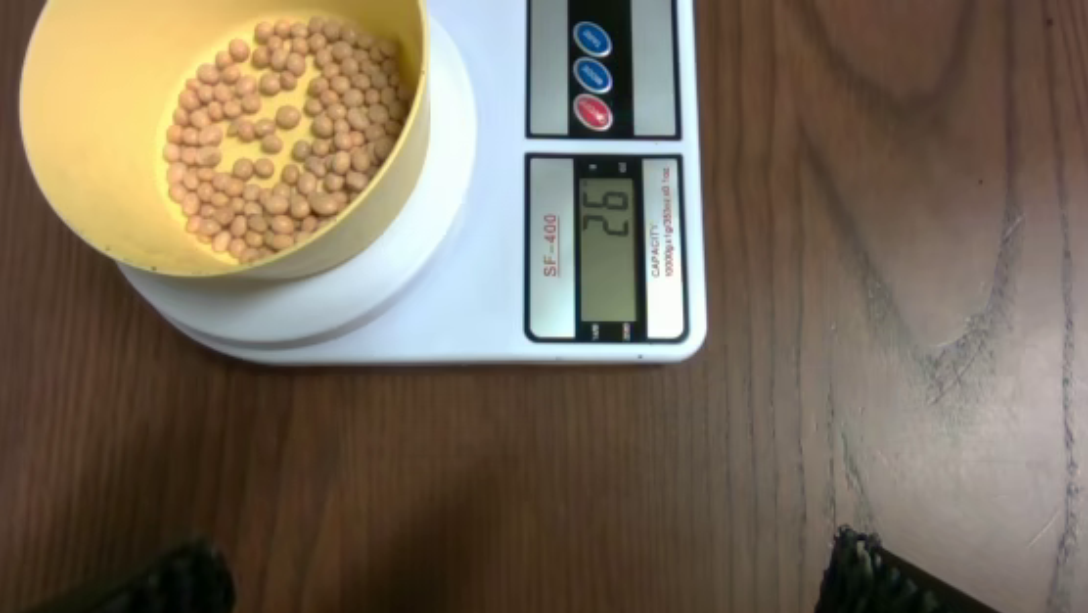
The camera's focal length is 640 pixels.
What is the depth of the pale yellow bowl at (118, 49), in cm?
18.3
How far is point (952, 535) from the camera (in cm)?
20.6
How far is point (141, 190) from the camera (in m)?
0.205
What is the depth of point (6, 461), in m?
0.252
